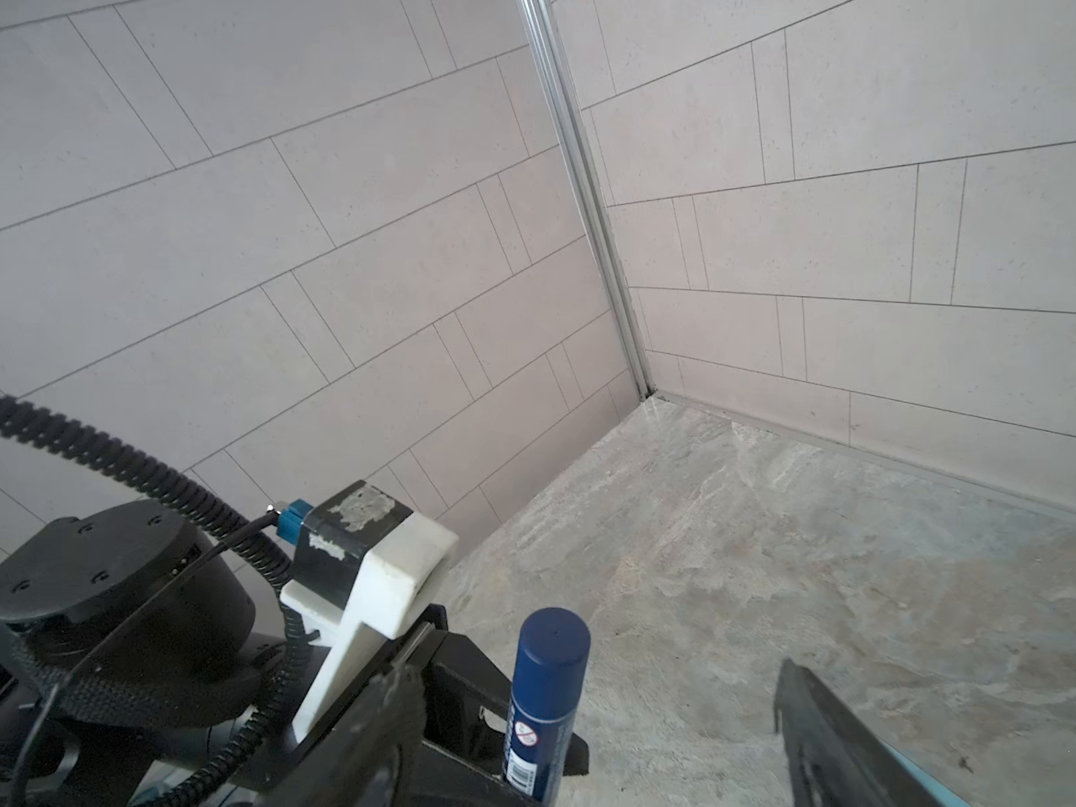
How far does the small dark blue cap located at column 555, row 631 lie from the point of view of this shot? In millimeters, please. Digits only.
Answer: 157
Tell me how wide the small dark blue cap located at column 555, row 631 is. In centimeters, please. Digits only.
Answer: 2.3
